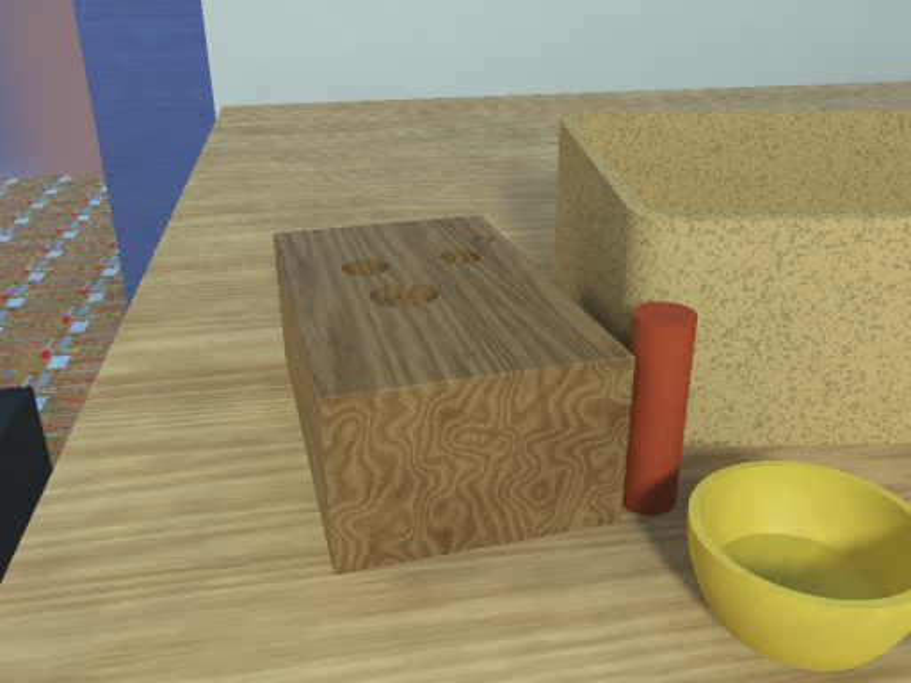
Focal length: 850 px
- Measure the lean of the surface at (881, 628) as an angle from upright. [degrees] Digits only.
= 9
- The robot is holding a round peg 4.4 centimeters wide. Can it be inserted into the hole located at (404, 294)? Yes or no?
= No
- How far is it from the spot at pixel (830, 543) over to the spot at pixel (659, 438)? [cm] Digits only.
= 6.5
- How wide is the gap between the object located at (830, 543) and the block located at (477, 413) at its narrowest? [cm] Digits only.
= 2.9
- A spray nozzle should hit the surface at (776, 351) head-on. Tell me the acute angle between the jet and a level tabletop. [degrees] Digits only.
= 0
